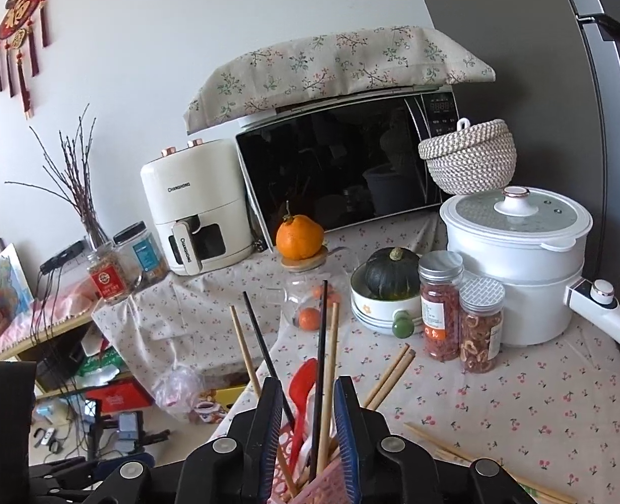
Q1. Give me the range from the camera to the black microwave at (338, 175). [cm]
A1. 60

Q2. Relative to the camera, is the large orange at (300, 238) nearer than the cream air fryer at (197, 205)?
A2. Yes

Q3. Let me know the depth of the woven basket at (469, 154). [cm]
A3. 41

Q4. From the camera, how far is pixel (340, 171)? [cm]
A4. 60

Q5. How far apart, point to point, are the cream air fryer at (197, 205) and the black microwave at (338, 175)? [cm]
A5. 30

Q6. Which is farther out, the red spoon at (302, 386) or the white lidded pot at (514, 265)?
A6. white lidded pot

